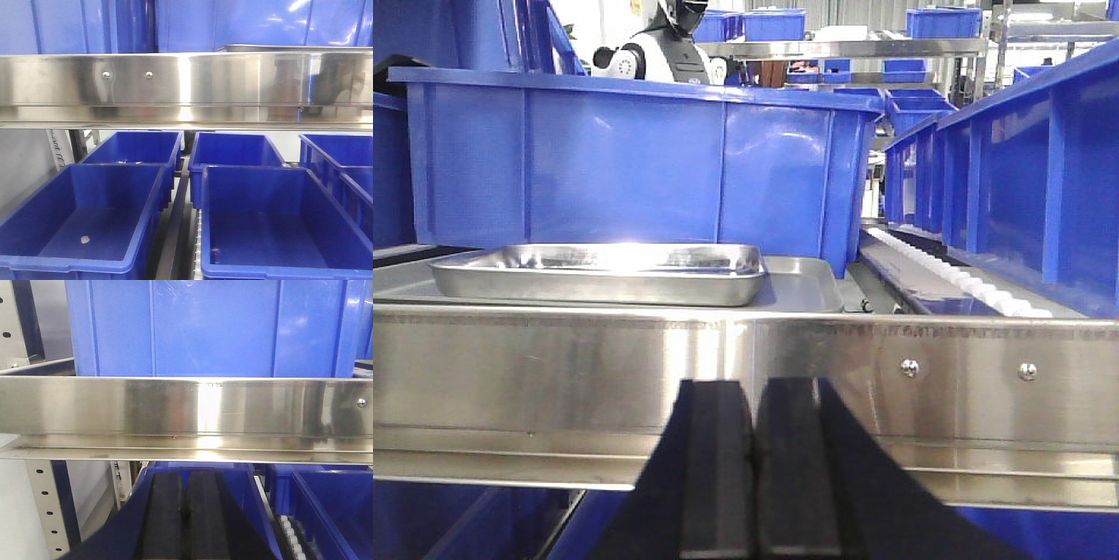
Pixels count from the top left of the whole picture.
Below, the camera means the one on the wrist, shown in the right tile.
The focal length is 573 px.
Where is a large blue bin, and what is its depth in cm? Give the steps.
Pixel: (630, 162)
Edges: (410, 151), (861, 186)
Span in pixels = √((861 - 410)² + (186 - 151)²) = 452 px
True span ≈ 44.0 cm
Depth = focal length × true span / span in pixels = 573 × 44.0 / 452 = 55.8 cm
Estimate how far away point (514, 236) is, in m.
0.569
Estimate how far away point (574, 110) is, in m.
0.546
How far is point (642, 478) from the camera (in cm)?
8.6
